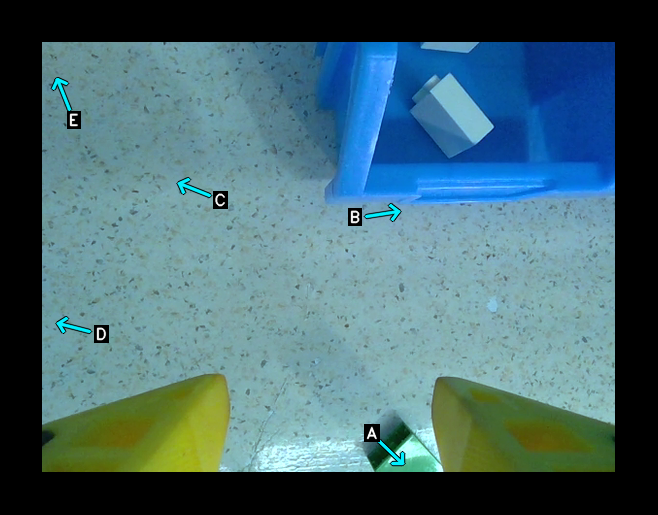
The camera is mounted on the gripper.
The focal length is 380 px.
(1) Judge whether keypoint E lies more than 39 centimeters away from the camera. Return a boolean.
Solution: false
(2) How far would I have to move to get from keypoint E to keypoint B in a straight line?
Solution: 20.5 centimeters
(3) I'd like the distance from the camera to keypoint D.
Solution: 20.2 centimeters
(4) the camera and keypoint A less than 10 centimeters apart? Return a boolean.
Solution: false
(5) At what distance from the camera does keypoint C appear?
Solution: 21.3 centimeters
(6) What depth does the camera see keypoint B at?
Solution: 23.4 centimeters
